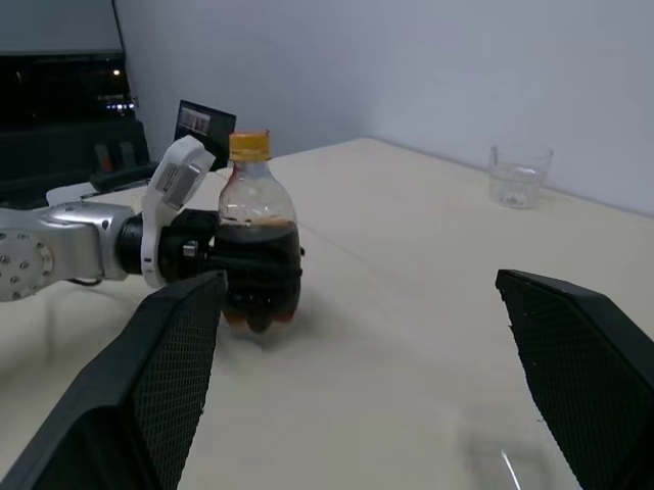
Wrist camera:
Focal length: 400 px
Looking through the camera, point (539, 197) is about 57 cm away.
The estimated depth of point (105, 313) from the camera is 37 cm.
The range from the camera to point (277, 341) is 33 cm.
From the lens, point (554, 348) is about 8 cm away.
